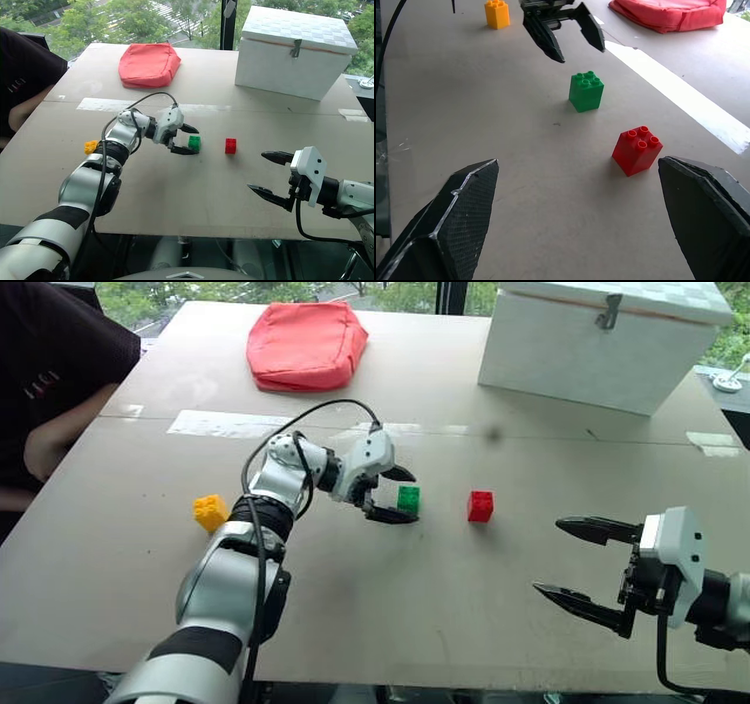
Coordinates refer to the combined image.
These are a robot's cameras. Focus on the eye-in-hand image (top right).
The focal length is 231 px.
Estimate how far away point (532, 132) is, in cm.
26.5
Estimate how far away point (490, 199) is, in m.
0.090
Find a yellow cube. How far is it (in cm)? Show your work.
Location: (498, 14)
Edge pixels: (485, 15), (508, 13)
Apparent span = sqrt((508 - 485)^2 + (15 - 13)^2) = 23 px
True span ≈ 4.2 cm
Distance from the camera = focal length * true span / apparent span = 231 * 4.2 / 23 = 42.2 cm
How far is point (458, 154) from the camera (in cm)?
23.8
